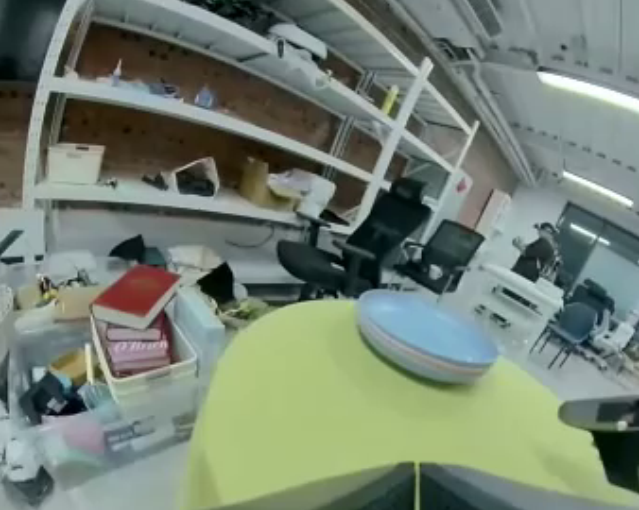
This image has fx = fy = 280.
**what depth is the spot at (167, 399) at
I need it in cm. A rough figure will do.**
78 cm.

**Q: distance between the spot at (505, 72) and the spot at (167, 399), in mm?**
4052 mm.

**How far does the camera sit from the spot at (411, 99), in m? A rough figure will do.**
1.99 m.

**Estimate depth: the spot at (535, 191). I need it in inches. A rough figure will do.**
185 in.

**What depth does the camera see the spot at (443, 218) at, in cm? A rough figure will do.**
293 cm.

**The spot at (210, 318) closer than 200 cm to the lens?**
Yes.

